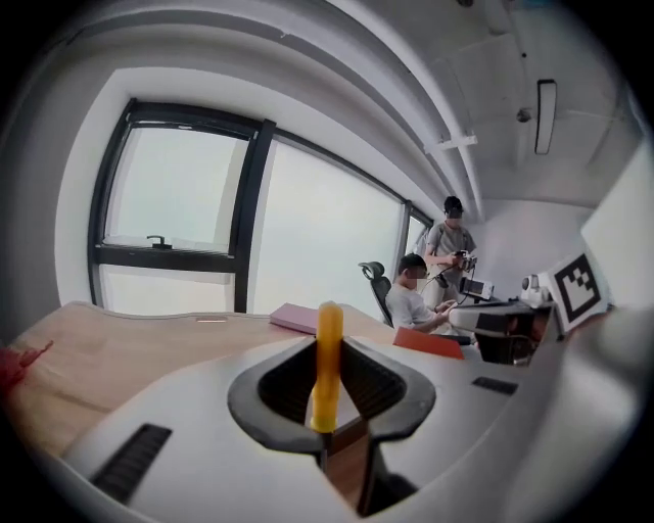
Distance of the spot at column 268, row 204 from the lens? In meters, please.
Maybe 0.943 m.
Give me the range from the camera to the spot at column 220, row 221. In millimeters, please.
It's about 790 mm away.
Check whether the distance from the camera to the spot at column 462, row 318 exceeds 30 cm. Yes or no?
no
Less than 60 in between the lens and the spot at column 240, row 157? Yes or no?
yes
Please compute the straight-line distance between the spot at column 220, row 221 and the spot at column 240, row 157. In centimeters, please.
41.0 cm or so.
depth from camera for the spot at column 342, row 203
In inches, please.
Its depth is about 50.3 in.
